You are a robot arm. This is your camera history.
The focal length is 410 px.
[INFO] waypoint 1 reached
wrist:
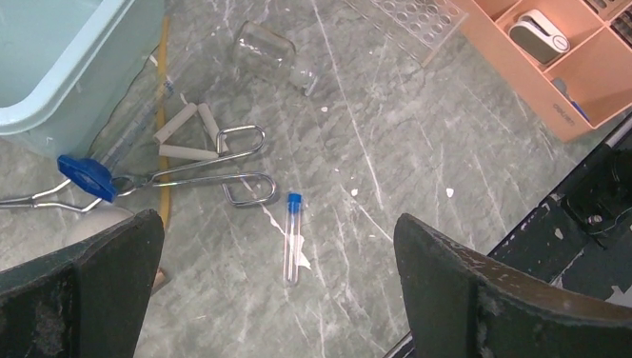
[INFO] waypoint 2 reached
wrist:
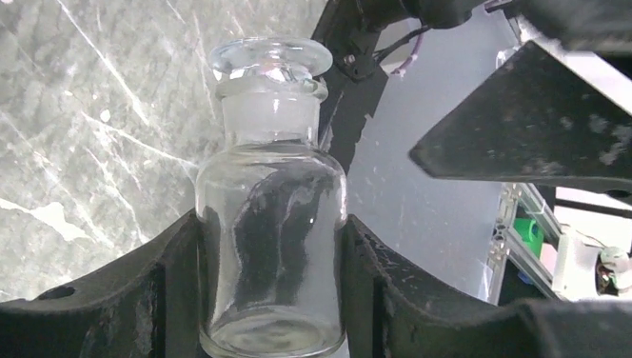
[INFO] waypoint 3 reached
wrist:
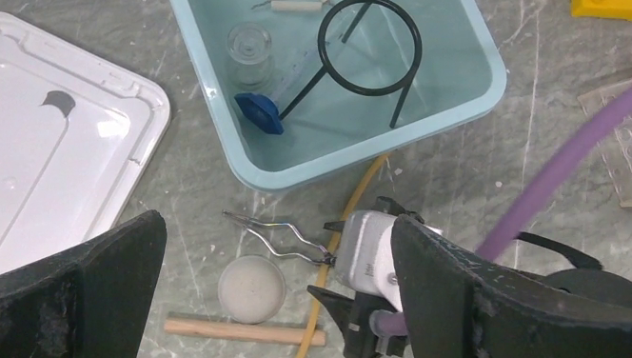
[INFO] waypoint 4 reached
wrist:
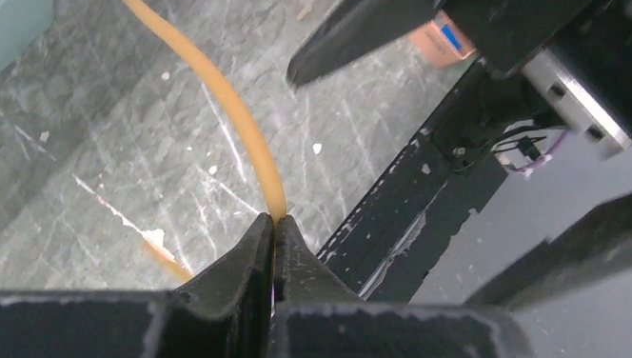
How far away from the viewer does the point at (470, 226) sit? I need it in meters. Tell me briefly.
0.486 metres from the camera.

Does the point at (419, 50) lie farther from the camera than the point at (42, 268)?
Yes.

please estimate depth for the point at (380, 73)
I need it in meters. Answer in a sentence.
It's about 0.444 metres away.

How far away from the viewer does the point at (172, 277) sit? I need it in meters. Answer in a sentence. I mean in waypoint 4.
The depth is 0.367 metres.

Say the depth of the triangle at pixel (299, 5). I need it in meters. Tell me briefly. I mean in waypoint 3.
0.437 metres or so.

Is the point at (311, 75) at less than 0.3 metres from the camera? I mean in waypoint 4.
Yes.

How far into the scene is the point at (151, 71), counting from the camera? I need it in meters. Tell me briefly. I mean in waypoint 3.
About 0.415 metres.

